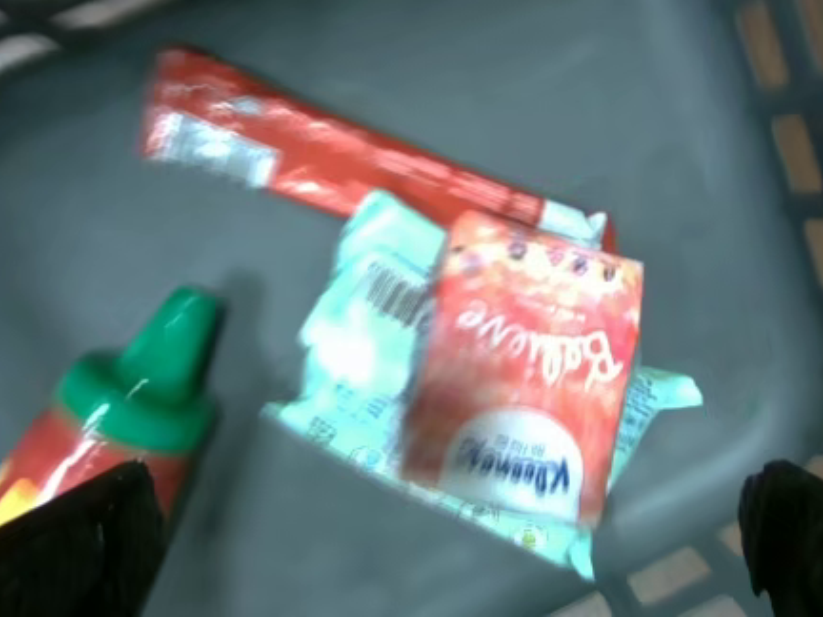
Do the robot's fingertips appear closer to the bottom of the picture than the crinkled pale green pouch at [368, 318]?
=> yes
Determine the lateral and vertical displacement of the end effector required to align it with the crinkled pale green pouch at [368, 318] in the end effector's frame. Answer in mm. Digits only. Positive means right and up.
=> [-27, -21]
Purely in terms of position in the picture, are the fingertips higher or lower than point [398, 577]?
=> higher
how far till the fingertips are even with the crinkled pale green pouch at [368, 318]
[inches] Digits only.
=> 3.6
